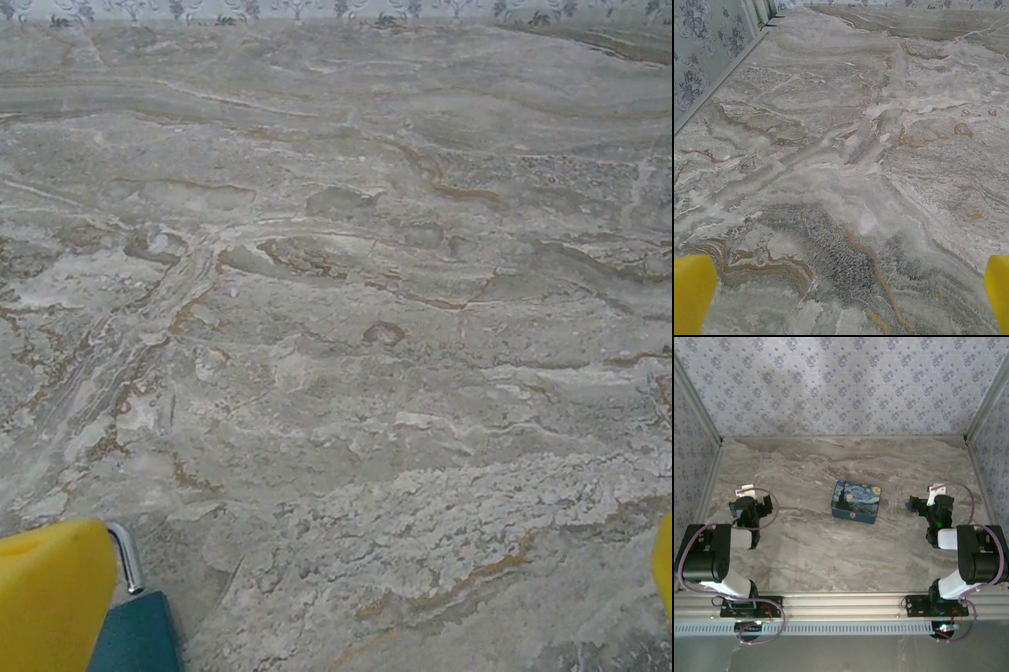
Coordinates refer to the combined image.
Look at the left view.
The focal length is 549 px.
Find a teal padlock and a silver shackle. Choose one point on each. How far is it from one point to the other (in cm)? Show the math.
Teal padlock: at (139, 637), depth ≈ 13.3 cm
Silver shackle: at (129, 555), depth ≈ 15.0 cm
Difference in the image plane ≈ 1.7 cm
Depth difference = 15.0 − 13.3 = 1.7 cm
Total distance = √(difference in the image plane² + depth difference²) = √(1.7² + 1.7²) = 2.4 cm
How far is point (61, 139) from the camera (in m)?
0.274
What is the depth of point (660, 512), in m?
0.160
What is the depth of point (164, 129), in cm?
28.1
